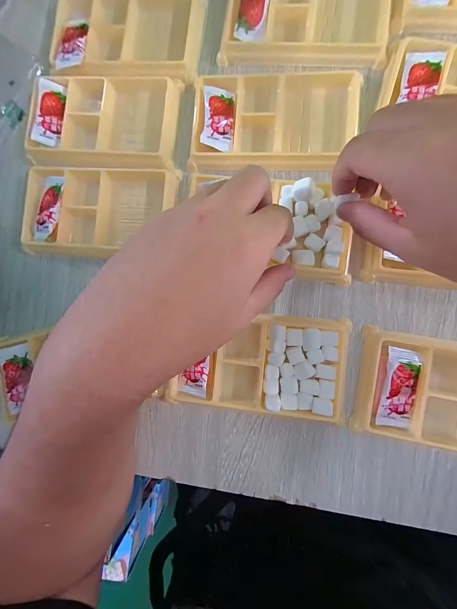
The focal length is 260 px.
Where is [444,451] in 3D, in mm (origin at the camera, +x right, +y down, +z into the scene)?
(155, 106, 187)

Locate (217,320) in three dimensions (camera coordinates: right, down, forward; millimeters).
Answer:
(-5, 8, 127)

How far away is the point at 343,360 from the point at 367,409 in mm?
37

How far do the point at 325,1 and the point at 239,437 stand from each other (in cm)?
36.8

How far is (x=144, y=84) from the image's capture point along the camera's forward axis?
23.1 centimetres

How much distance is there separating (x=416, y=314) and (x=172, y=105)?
260mm

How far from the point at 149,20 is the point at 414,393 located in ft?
1.236

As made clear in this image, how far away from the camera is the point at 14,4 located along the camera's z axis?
251 millimetres

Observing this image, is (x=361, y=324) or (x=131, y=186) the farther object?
(x=131, y=186)

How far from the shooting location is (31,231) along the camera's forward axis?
0.229 m

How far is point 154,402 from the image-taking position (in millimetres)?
218

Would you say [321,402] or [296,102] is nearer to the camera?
[321,402]

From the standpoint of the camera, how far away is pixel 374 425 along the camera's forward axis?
0.184 m

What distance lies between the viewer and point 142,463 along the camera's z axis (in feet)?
0.700

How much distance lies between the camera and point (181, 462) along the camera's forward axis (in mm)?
212

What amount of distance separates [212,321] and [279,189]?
13.6cm

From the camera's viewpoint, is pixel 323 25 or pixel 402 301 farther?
pixel 323 25

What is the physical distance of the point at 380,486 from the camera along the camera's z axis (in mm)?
191

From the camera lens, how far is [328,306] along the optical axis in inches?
8.03

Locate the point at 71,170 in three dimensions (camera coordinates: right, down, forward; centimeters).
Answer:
(-13.6, -11.7, 22.6)

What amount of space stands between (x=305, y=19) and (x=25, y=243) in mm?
306
